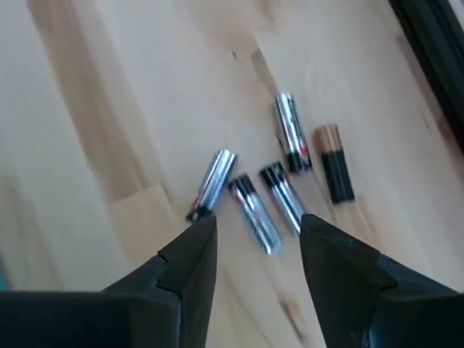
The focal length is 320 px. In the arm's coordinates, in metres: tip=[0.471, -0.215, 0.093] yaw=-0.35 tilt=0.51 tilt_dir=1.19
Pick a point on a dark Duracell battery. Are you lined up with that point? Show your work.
Dark Duracell battery: pixel (326, 133)
Going straight down, the gripper lands at: (239, 226)
Error right in the picture ≈ 0.054 m
Error up in the picture ≈ 0.057 m
Picture right, in the arm's axes = (cos(yaw), sin(yaw)) = (cos(-0.35), sin(-0.35)) = (0.939, -0.343)
Picture up, in the arm's axes = (-sin(yaw), cos(yaw)) = (0.343, 0.939)
Move = error right * picture right + error up * picture up = 0.054 * (0.939, -0.343) + 0.057 * (0.343, 0.939) = (0.070, 0.035) m
New position = tip + move = (0.471, -0.215) + (0.070, 0.035) = (0.541, -0.180) m
Length of the move = sqrt(0.070^2 + 0.035^2) = 0.078 m
Lined up (within 0.02 m)? 0.078 >= 0.02, so no
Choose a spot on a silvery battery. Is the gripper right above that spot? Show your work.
Silvery battery: pixel (247, 199)
Going straight down, the gripper lands at: (239, 226)
Error right in the picture ≈ 0.004 m
Error up in the picture ≈ 0.016 m
Picture right, in the arm's axes = (cos(yaw), sin(yaw)) = (cos(-0.35), sin(-0.35)) = (0.939, -0.343)
Picture up, in the arm's axes = (-sin(yaw), cos(yaw)) = (0.343, 0.939)
Move = error right * picture right + error up * picture up = 0.004 * (0.939, -0.343) + 0.016 * (0.343, 0.939) = (0.009, 0.014) m
New position = tip + move = (0.471, -0.215) + (0.009, 0.014) = (0.480, -0.201) m
Length of the move = sqrt(0.009^2 + 0.014^2) = 0.017 m
Lined up (within 0.02 m)? 0.017 < 0.02, so yes
